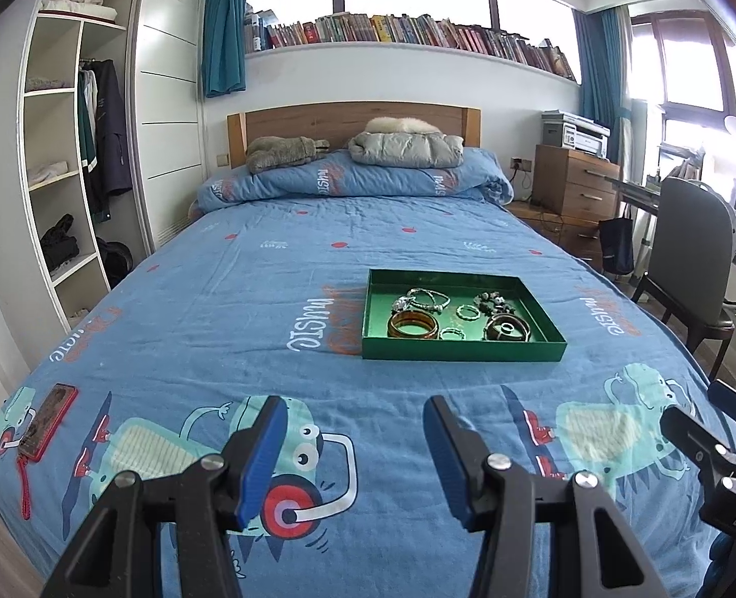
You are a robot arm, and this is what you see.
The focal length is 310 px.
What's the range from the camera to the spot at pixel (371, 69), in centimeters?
roughly 153.6 cm
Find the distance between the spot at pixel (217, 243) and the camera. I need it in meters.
roughly 0.863 m
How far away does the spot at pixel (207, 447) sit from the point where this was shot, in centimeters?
roughly 28.3 cm
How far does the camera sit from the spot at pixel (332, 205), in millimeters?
roughly 1244 mm
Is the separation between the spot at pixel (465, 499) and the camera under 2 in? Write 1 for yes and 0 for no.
0
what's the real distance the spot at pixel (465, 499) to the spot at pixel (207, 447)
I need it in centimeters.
roughly 31.6 cm
